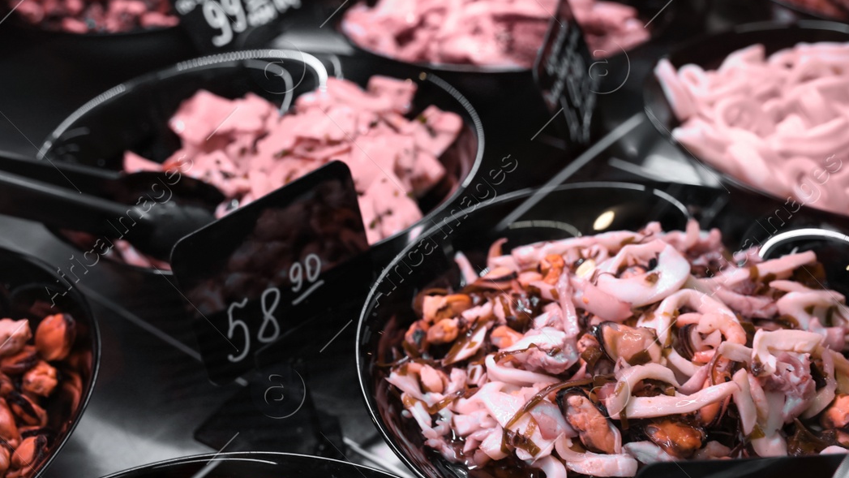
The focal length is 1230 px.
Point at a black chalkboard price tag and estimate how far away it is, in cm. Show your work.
Position in the image: (272, 268)
Edges: (197, 335), (355, 192)
Size in the image = √((355 − 197)² + (335 − 192)²) = 213 px
Real size ≈ 9.9 cm
Distance from the camera = focal length × real size ÷ size in the image = 1230 × 9.9 ÷ 213 = 57.2 cm
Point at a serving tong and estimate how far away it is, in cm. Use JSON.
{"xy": [36, 188], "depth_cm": 59.8}
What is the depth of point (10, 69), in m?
0.81
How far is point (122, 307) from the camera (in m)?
0.64
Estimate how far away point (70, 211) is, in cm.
60.6
